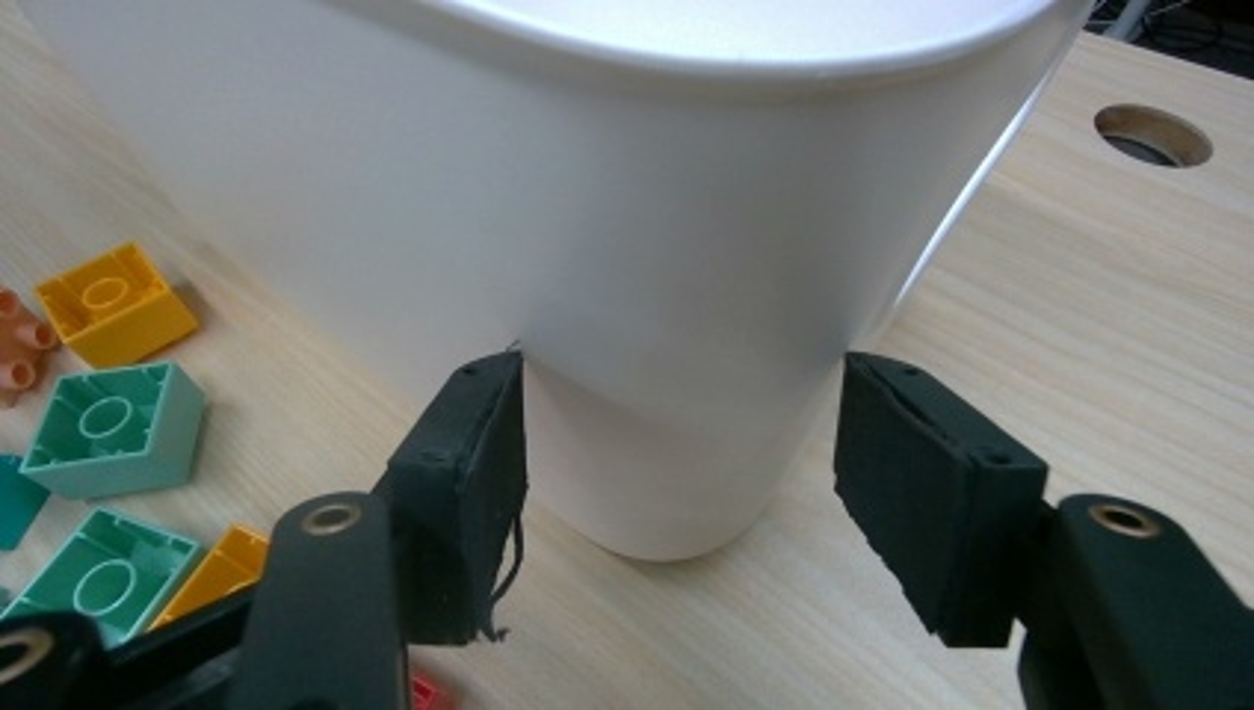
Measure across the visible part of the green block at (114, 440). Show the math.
Real span ≈ 3.6 cm
Edges: (105, 372), (121, 492)
Apparent span = √((121 − 105)² + (492 − 372)²) = 121 px
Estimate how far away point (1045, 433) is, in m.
0.202
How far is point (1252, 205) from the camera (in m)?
0.269
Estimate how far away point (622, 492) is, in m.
0.141
